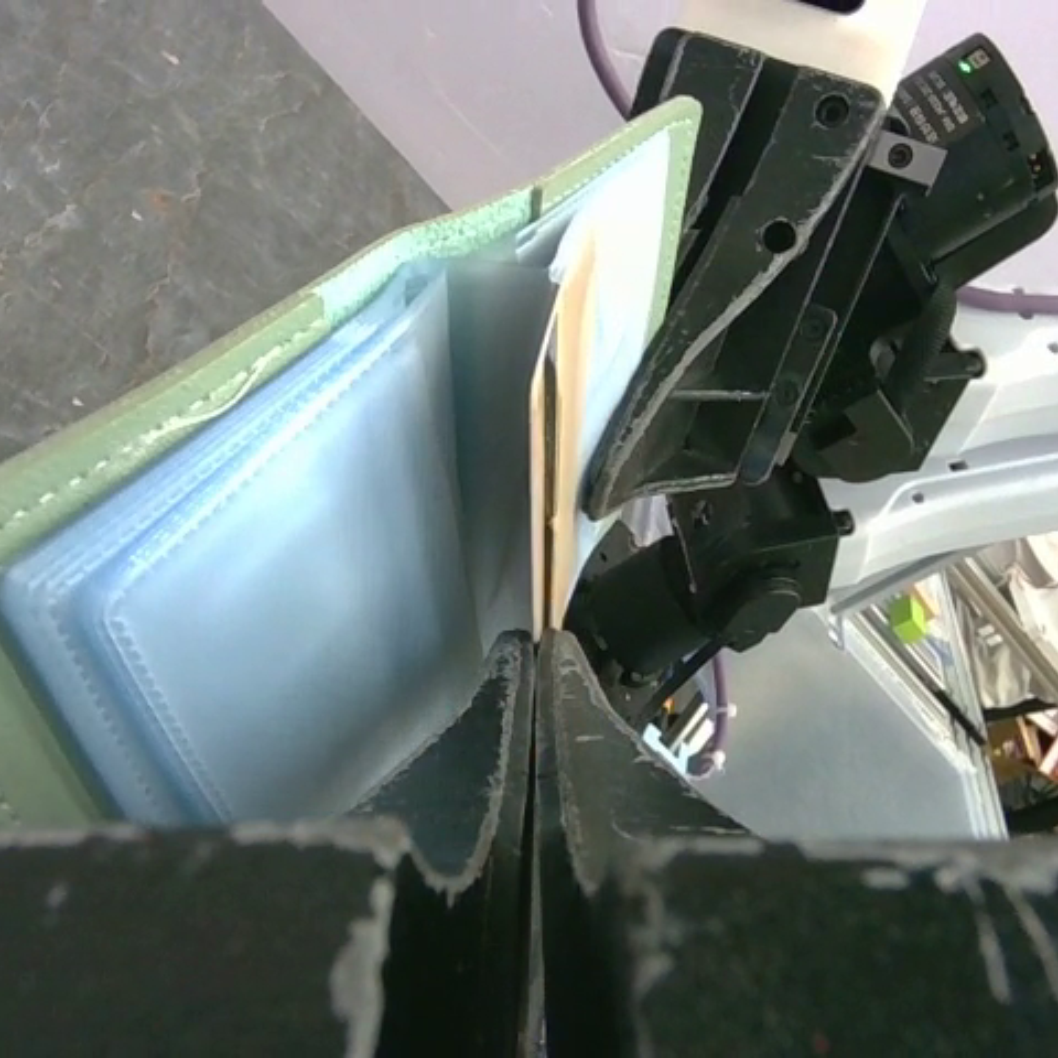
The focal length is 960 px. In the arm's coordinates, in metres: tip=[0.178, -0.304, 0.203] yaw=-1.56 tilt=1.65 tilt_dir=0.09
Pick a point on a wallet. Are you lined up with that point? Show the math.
Wallet: at (173, 627)
Spot straight below the gripper: (28, 989)
Error right in the image: about -0.057 m (as if seen from straight overhead; perspective puts the point's pixel right of the landing spot)
Error up in the image: about -0.034 m (as if seen from straight overhead; perspective puts the point's pixel above the landing spot)
Image right, in the arm's axes = (cos(yaw), sin(yaw)) = (cos(-1.56), sin(-1.56)) = (0.011, -1.000)
Image up, in the arm's axes = (-sin(yaw), cos(yaw)) = (1.000, 0.011)
Move = error right * image right + error up * image up = -0.057 * (0.011, -1.000) + (-0.034) * (1.000, 0.011) = (-0.035, 0.057) m
Goal = tip + move = (0.178, -0.304) + (-0.035, 0.057) = (0.143, -0.247) m
Distance to move = sqrt((-0.035)^2 + 0.057^2) = 0.067 m
Lined up (within 0.02 m)? 0.067 >= 0.02, so no
